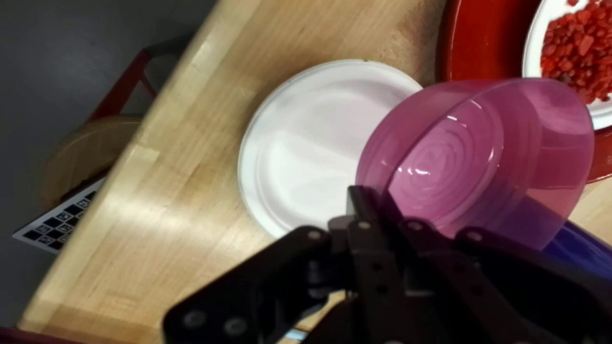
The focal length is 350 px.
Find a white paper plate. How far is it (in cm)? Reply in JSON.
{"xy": [317, 117], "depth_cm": 24.4}
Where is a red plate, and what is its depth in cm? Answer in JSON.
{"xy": [485, 25], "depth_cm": 22.6}
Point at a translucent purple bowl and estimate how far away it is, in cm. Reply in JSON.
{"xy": [476, 155], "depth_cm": 20.5}
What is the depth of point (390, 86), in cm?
22.9
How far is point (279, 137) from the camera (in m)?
0.243
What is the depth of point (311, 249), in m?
0.111
